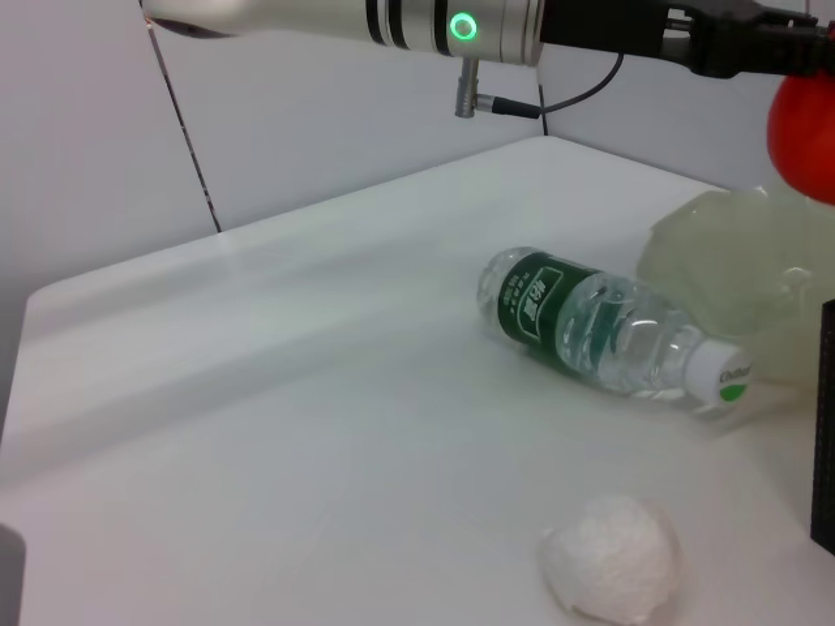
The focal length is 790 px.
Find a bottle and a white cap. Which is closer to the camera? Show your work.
Bottle: pixel (604, 325), depth ≈ 43.1 cm
White cap: pixel (718, 374), depth ≈ 38.3 cm
Compare the depths: 38.3 < 43.1
Answer: white cap
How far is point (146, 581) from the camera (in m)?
0.389
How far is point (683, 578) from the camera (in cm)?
32.8
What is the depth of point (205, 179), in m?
0.839
